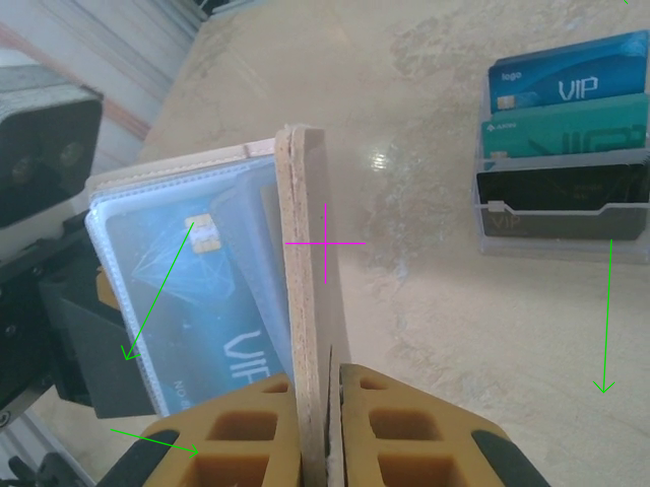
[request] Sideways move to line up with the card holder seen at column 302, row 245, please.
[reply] 0.4 centimetres to the left.
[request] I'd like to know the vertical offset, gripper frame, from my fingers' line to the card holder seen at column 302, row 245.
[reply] 4.3 centimetres up.
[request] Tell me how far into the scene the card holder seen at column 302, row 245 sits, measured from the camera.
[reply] 6.3 centimetres.
